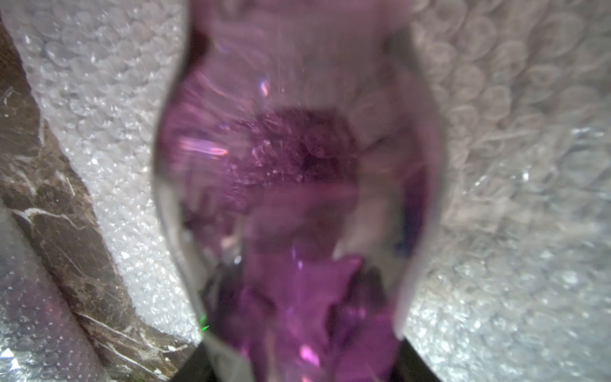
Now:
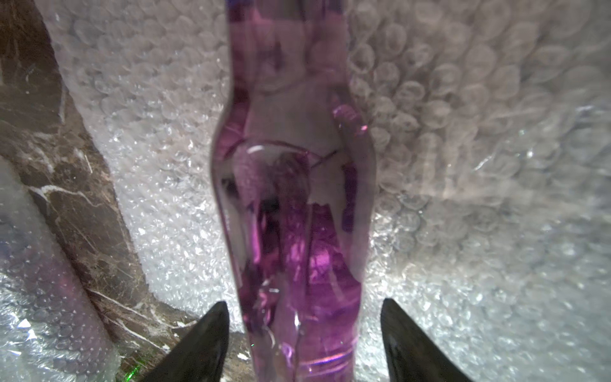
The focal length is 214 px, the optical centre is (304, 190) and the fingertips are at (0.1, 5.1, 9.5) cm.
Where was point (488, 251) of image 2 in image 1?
[484, 277]
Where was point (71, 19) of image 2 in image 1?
[42, 41]
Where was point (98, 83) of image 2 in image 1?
[73, 106]
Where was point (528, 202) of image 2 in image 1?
[525, 227]
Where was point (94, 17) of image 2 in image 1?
[66, 39]
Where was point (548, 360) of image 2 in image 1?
out of view
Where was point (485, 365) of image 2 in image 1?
out of view
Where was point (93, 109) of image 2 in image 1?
[70, 132]
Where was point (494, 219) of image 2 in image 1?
[490, 245]
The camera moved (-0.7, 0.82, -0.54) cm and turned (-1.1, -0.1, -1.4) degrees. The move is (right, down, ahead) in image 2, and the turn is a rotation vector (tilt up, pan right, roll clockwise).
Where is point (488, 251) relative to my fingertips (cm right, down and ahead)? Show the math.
In image 1: (484, 277)
Lens distortion: small
Corrected for the turn = (484, 277) rotated by (1.1, 0.1, 1.4) degrees = (481, 277)
Disparity in y = 277 - 251 = 26 px
Pixels from centre = 277 - 190 = 87 px
Depth = (focal length * move down - pixels from centre * move ahead) / disparity = (214 * 0.82 - 87 * (-0.54)) / 26 = (175.48 - (-46.98)) / 26 = 222.46 / 26 = 8.6 cm
Right of the camera = (x - centre x) * depth / focal length = (488 - 304) * 8.6 / 214 = 7.4 cm
Down from the camera = (y - centre y) * depth / focal length = (251 - 190) * 8.6 / 214 = 2.5 cm
Offset = (right, down, depth) - fingertips = (7.4, 2.5, 8.6) - (0.1, 5.1, 9.5) = (7.3, -2.6, -0.9) cm
Between the fingers? no
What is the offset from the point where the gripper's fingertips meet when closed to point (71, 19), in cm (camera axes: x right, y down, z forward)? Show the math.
In image 1: (42, 41)
Lens distortion: small
Corrected for the turn = (42, 41) rotated by (1.1, 0.1, 1.4) degrees = (43, 29)
Disparity in x = 43 - 71 = -28 px
Pixels from centre = 43 - 304 = -261 px
Depth = (focal length * move right - pixels from centre * move ahead) / disparity = (214 * (-0.7) - (-261) * (-0.54)) / (-28) = (-149.8 - 140.94) / (-28) = -290.74 / (-28) = 10.4 cm
Right of the camera ≈ -11.4 cm
Down from the camera ≈ -7.7 cm
Offset = (right, down, depth) - fingertips = (-11.4, -7.7, 10.4) - (0.1, 5.1, 9.5) = (-11.5, -12.8, 0.9) cm
Between the fingers? no
